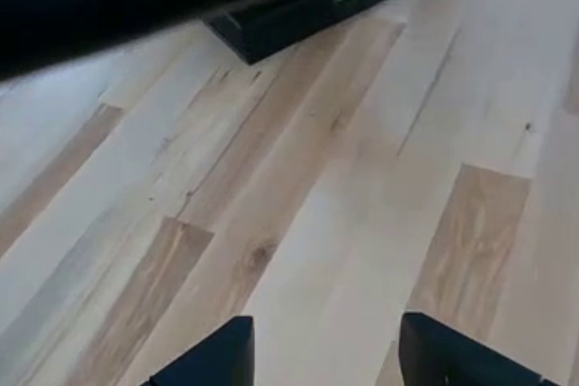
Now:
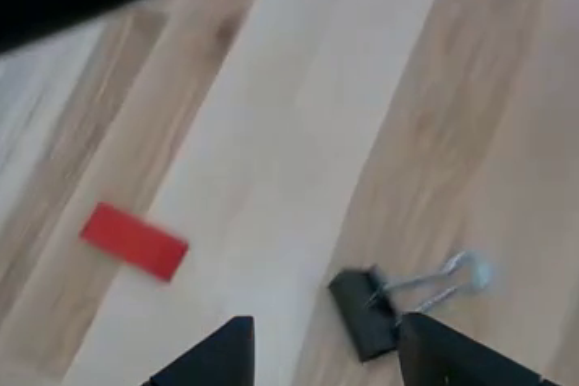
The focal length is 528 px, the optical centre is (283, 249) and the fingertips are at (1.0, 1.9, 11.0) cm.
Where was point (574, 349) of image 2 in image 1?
out of view
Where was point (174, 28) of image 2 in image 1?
[217, 245]
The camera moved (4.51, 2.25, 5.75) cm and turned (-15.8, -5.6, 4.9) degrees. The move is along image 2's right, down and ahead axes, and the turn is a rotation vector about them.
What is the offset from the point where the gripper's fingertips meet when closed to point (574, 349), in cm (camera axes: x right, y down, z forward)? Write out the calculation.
In image 1: out of view, so can't triangulate
Depth ≈ 18.6 cm
Right of the camera ≈ 10.4 cm
Down from the camera ≈ 3.6 cm
From the fingertips = (right, down, depth) - fingertips = (10.4, 3.6, 18.6) - (1.0, 1.9, 11.0) = (9.4, 1.7, 7.6) cm
Between the fingers? no
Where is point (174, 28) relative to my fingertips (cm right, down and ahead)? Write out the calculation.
In image 1: (217, 245)
Lens distortion: small
With the camera's turn undone = (217, 245) rotated by (15.8, 5.6, -4.9) degrees = (261, 100)
Shift in x = 261 - 174 = 87 px
Pixels from centre = 261 - 283 = -22 px
Depth = (focal length · move right - pixels from centre · move ahead) / shift = (528 · 4.51 - (-22) · 5.75) / 87 = (2381.28 - (-126.5)) / 87 = 2507.78 / 87 = 28.8 cm
Right of the camera = (x - centre x) · depth / focal length = (174 - 283) · 28.8 / 528 = -5.9 cm
Down from the camera = (y - centre y) · depth / focal length = (28 - 249) · 28.8 / 528 = -12.1 cm
From the fingertips = (right, down, depth) - fingertips = (-5.9, -12.1, 28.8) - (1.0, 1.9, 11.0) = (-6.9, -14.0, 17.8) cm
Between the fingers? no
